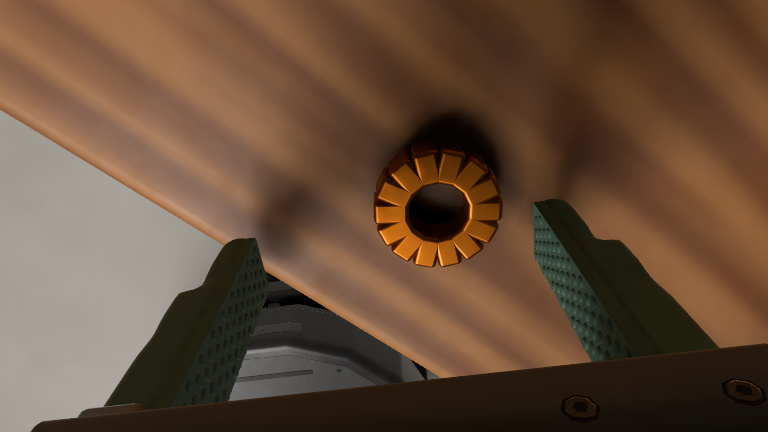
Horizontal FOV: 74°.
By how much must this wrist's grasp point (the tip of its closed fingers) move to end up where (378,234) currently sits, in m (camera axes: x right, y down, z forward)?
(-0.006, -0.004, 0.010)

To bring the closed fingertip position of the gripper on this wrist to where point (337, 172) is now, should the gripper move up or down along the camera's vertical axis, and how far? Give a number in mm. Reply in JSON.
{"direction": "up", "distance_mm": 24}

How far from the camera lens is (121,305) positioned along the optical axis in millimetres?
1130

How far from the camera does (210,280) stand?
0.14 metres

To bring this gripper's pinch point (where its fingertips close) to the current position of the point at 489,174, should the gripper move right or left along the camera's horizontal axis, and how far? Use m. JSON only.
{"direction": "right", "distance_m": 0.028}

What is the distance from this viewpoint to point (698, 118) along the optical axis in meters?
0.16

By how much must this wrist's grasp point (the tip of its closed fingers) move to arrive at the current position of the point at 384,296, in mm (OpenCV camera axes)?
(-4, 19, 20)

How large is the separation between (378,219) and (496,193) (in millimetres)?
37

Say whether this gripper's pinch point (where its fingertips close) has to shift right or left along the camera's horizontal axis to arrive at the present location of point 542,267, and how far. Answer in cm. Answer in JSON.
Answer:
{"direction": "right", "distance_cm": 4.3}

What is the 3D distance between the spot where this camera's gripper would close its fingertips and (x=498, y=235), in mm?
37

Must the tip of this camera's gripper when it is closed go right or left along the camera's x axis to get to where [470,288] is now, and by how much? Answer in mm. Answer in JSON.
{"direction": "right", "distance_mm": 27}

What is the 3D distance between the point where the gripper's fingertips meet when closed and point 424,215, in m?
0.02

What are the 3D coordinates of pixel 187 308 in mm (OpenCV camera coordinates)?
(-49, 23, 126)

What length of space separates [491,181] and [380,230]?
0.122 feet

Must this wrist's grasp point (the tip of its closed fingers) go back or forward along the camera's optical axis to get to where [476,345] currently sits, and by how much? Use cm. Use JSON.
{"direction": "forward", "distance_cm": 3.0}

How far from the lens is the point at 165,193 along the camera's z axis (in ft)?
0.55

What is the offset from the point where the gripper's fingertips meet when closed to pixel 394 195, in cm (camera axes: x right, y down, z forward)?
(-0.1, -1.6, -0.9)

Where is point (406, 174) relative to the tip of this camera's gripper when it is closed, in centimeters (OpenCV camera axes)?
(0.3, -2.2, -1.2)

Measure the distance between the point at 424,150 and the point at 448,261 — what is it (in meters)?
0.04

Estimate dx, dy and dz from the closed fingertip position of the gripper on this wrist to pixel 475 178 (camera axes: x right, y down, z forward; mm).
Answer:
(23, -21, -11)
